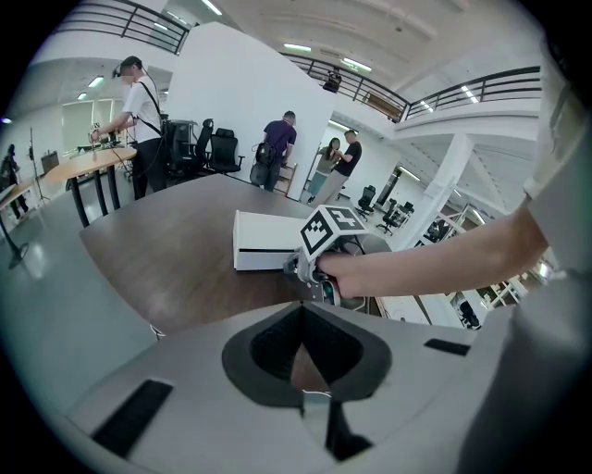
I wonder if the surface at (329, 171) is further away from the camera than the box located at (265, 243).
yes
Any idea how far the surface at (286, 156) is from the surface at (273, 188) in meters? Digits only.
0.55
